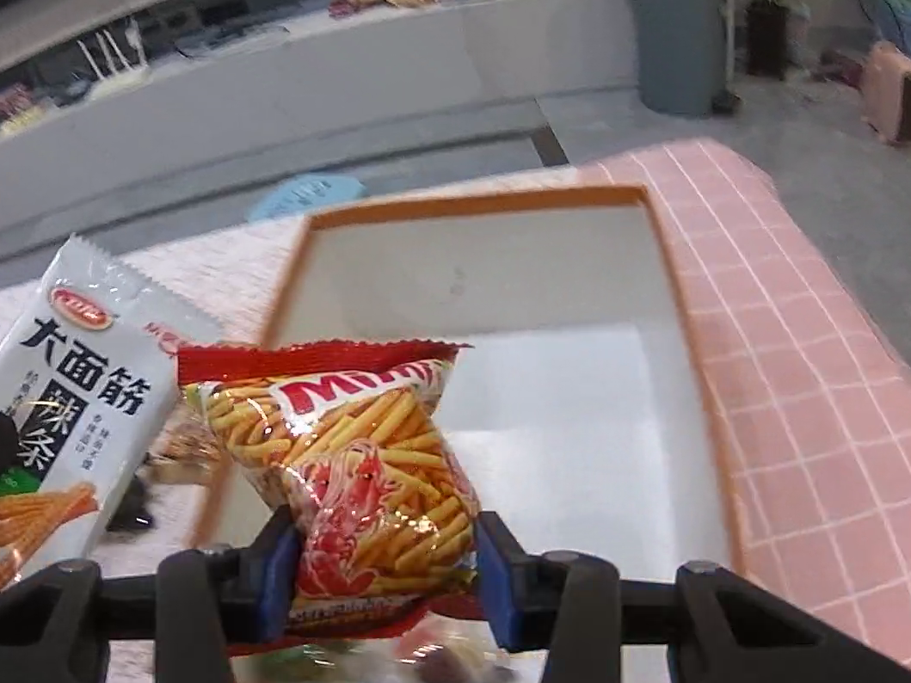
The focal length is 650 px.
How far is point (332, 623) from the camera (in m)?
0.125
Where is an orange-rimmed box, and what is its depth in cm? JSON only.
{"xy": [579, 418], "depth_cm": 39.0}
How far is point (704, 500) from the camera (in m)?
0.260
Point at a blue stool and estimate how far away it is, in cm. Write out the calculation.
Position in the image: (302, 193)
Edge pixels: (256, 204), (357, 180)
Apparent size = √((357 − 256)² + (204 − 180)²) = 104 px
True size ≈ 20.2 cm
Distance = focal length × true size ÷ apparent size = 650 × 20.2 ÷ 104 = 126.2 cm
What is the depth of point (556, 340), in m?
0.437
